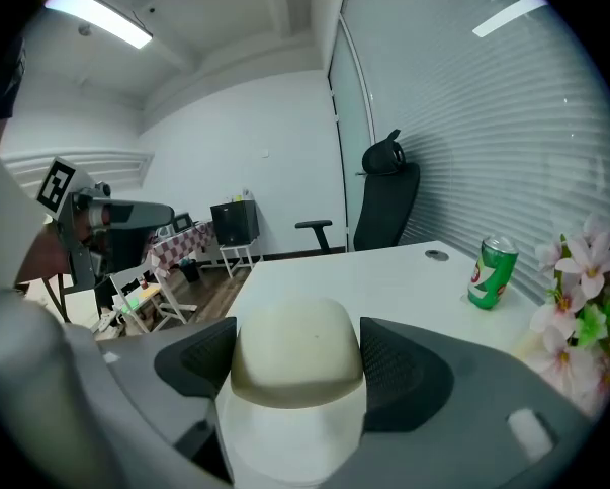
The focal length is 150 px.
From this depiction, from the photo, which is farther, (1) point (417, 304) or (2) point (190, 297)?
(2) point (190, 297)

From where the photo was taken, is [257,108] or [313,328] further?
[257,108]

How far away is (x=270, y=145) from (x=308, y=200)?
33.20 inches

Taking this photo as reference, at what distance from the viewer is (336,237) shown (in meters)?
2.081

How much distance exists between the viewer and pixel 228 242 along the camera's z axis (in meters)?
1.706

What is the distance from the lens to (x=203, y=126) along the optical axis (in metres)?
1.504

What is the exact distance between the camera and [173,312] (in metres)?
1.256

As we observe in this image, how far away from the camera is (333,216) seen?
1975 millimetres

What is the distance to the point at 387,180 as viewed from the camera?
0.598 meters

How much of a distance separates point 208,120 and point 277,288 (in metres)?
2.423

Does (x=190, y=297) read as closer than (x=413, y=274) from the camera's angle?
No

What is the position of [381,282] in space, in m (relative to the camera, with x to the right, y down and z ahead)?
(0.159, 0.079, 0.293)

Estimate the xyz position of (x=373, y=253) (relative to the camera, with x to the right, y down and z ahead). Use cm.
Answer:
(19.6, 2.6, 41.5)

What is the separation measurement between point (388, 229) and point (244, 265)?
193.8 cm

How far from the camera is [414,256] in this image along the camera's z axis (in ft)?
1.192

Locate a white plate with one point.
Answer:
(289, 434)

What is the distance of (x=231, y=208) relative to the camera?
61.76 inches

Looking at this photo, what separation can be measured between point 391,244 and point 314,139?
1696 mm
